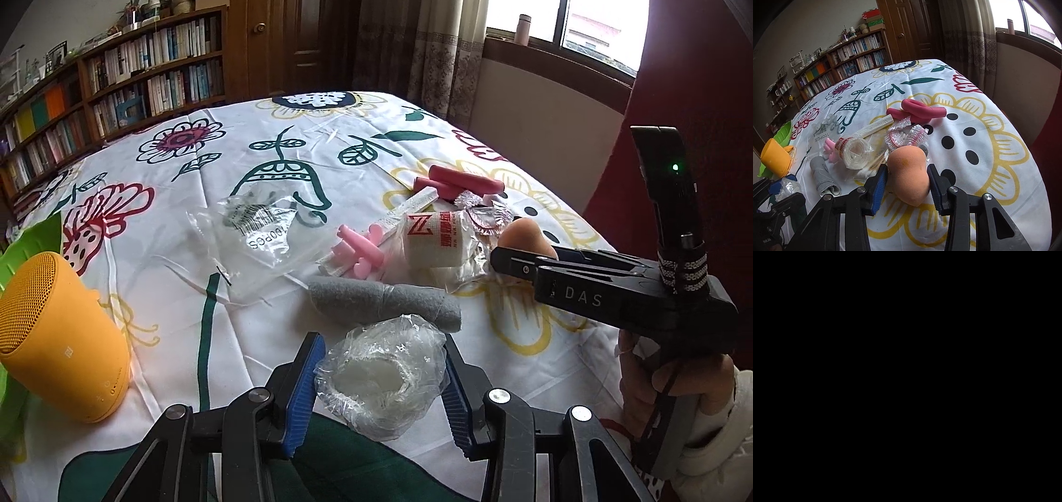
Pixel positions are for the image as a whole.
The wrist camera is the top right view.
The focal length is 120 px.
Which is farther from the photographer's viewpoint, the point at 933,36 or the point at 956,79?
the point at 933,36

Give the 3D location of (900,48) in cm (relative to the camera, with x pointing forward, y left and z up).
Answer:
(134.8, 11.0, 123.9)

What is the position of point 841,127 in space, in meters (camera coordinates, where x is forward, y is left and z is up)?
(0.214, 0.136, 0.017)

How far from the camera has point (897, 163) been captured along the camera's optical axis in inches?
4.00

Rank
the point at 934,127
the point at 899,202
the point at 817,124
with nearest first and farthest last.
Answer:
the point at 899,202
the point at 934,127
the point at 817,124

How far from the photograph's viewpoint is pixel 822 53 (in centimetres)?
100.2

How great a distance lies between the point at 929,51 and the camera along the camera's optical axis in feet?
4.64

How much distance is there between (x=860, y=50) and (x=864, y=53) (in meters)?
0.08

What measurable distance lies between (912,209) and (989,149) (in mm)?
116

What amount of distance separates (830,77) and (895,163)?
1909mm

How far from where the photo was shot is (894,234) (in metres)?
0.09

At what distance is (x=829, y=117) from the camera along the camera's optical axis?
24.6 centimetres

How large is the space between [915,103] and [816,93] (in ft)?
6.78

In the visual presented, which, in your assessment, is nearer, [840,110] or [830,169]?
[830,169]

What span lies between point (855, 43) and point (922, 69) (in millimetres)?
1442

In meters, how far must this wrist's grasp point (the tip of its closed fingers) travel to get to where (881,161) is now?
0.03

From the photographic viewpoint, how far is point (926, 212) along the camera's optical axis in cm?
9.7

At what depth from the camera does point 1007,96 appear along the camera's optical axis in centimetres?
79.1

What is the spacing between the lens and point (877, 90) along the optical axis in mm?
291

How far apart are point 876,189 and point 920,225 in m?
0.06

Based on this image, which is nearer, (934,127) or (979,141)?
(979,141)

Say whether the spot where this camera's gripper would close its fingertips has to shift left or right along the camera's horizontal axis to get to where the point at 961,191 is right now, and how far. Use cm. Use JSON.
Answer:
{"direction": "right", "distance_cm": 3.7}

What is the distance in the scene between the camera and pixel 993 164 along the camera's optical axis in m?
0.11

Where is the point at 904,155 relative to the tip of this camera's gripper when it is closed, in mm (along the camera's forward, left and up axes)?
(-26, 5, 20)

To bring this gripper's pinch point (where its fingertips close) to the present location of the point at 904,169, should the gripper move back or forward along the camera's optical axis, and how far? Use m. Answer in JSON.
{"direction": "back", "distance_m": 0.030}

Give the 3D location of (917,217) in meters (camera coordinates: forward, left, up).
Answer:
(0.095, -0.009, -0.079)

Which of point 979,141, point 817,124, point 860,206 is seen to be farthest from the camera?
point 817,124
